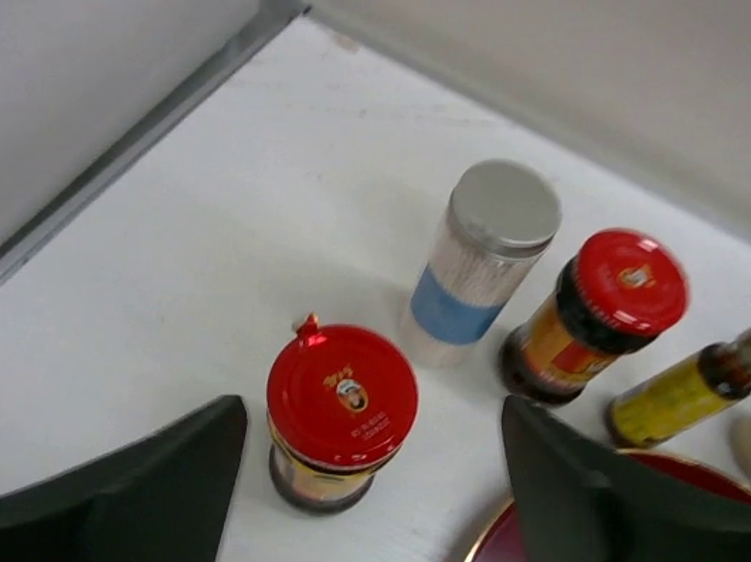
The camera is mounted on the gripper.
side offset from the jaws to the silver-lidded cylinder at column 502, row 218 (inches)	right: 2.4
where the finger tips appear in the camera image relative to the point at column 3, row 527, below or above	above
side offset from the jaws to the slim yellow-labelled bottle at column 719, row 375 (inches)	right: 7.6
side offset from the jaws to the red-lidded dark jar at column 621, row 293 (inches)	right: 5.0
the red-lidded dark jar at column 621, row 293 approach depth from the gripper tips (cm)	12.6
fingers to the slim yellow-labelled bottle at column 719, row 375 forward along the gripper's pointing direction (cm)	10.5
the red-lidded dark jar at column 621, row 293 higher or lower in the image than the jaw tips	higher
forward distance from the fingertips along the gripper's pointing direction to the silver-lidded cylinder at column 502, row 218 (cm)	14.6
